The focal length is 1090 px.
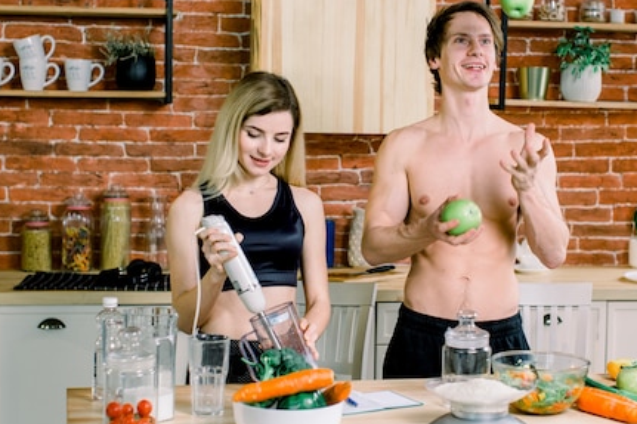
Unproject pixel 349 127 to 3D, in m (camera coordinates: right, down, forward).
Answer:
(0.13, -0.34, 4.44)

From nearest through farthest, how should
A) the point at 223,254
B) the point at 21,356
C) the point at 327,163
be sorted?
the point at 223,254 → the point at 21,356 → the point at 327,163

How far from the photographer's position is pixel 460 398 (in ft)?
7.39

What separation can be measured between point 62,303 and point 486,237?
1731 mm

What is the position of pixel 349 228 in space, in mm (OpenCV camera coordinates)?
(136, 71, 4774)

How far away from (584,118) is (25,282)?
2.51 metres

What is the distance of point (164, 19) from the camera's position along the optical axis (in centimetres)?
462

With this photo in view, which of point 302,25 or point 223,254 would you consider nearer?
point 223,254

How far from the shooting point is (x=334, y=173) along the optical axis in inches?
188

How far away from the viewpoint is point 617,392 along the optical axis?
2.45 m

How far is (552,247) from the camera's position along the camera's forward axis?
2.97 m

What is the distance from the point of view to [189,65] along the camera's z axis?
467 cm

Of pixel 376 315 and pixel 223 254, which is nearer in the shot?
pixel 223 254

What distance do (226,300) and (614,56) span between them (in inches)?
107

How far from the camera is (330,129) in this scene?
4451mm

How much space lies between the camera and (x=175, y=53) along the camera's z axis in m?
4.66

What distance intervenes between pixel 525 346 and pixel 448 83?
2.57 ft

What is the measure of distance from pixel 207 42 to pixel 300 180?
1793 millimetres

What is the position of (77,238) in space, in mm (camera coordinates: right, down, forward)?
(-984, 108, 4522)

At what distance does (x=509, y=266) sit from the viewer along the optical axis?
3089mm

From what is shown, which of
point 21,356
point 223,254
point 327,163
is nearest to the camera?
point 223,254

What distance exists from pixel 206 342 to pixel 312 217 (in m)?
0.76

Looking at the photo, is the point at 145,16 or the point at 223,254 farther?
the point at 145,16
